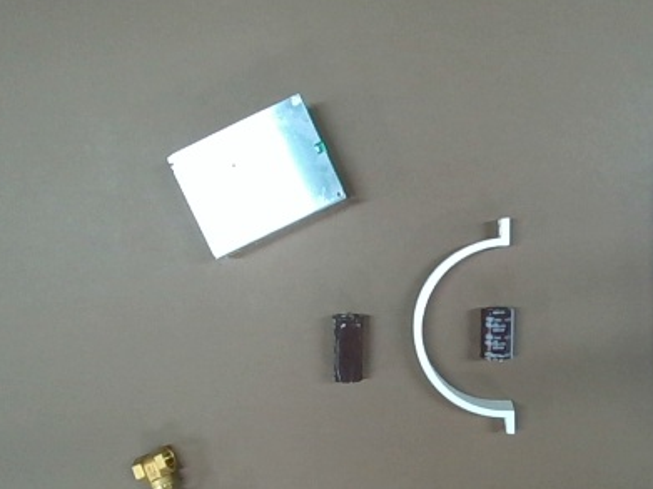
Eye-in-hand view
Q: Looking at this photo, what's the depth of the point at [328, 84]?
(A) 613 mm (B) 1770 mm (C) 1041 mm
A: A
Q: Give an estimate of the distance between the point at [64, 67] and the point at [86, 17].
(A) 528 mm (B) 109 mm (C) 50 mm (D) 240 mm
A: C
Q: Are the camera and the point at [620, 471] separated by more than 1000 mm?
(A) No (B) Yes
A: A
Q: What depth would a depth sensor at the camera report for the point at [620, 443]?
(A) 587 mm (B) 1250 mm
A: A
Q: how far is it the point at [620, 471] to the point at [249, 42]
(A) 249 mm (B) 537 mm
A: B
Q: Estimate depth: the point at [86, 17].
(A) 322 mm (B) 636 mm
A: B
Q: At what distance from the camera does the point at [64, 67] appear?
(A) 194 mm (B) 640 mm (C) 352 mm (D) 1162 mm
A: B
